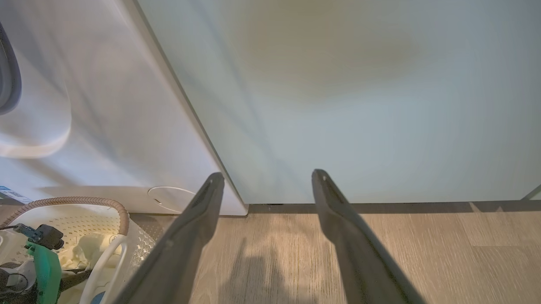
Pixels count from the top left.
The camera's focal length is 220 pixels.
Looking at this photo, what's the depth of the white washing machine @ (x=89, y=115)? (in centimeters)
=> 22 centimeters
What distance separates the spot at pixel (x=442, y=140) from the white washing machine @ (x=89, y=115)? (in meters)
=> 0.37 meters
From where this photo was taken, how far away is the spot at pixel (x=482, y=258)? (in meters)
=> 0.33 meters
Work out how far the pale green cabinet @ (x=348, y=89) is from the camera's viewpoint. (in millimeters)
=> 177 millimeters
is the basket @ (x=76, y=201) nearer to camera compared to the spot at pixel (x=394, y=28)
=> no
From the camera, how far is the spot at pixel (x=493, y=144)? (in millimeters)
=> 212 millimeters
